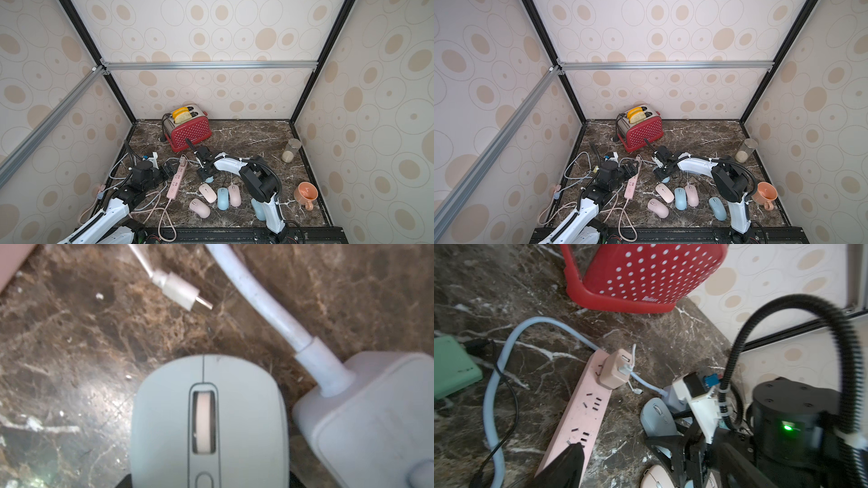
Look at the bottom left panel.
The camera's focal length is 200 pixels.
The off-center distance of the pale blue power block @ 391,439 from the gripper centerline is 5.7 centimeters right.
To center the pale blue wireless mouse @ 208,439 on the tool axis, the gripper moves 0.0 centimeters left and 3.8 centimeters up.
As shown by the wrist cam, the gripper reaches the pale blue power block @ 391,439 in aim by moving up.
